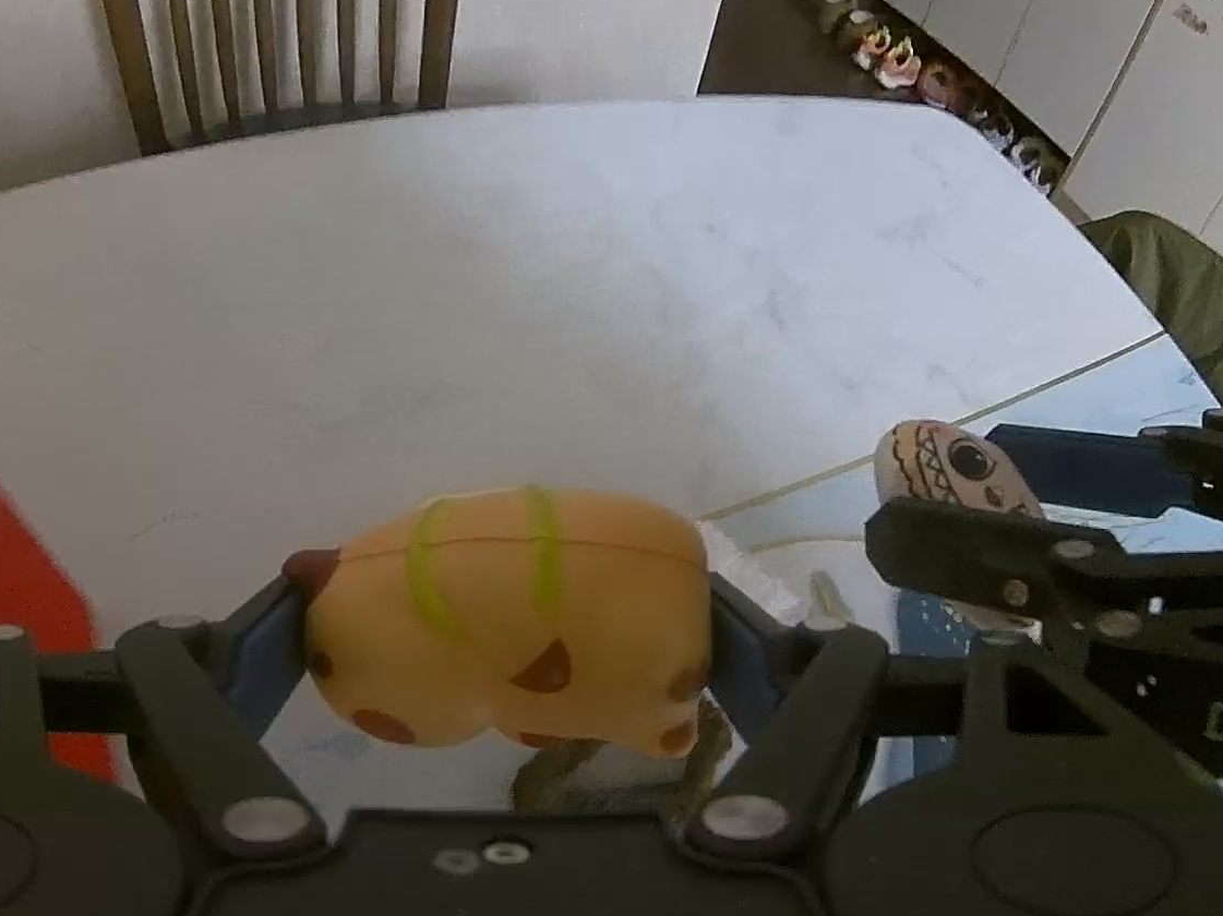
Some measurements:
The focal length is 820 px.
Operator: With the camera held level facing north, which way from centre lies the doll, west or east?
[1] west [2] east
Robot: [2] east
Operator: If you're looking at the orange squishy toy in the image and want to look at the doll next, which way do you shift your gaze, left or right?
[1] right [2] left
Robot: [1] right
